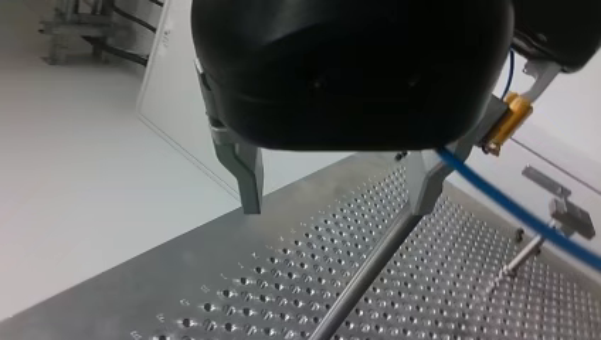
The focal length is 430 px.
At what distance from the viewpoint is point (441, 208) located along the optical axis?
0.601 m

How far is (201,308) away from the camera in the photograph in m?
0.293

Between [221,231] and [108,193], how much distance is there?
3.525 feet

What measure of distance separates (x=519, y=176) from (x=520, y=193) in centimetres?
4.2

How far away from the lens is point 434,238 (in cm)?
52.2

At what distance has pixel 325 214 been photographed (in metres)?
0.457

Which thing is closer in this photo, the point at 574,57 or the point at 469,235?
the point at 574,57

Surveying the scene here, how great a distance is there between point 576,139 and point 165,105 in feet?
4.391

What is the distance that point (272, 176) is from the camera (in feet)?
4.762

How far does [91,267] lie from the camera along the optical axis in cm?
107.0

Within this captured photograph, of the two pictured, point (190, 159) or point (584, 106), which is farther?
point (190, 159)

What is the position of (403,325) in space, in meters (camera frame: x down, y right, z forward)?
(0.121, 0.083, 0.368)

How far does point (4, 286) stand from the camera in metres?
0.936

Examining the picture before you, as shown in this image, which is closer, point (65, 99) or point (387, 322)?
point (387, 322)

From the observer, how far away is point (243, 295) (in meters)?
0.320

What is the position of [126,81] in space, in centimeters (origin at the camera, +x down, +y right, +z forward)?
(-44.5, -77.8, 188.4)

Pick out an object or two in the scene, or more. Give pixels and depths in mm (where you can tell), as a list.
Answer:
- post (362, 276): 257 mm
- cable (518, 213)

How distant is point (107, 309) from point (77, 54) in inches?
75.67
